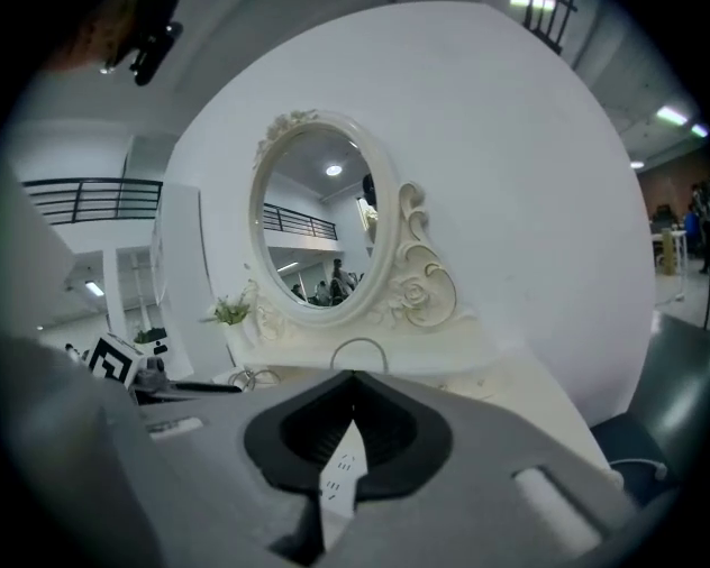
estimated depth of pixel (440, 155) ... 11.4 in
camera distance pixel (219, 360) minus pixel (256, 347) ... 7.7 in
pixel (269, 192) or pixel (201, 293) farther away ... pixel (201, 293)
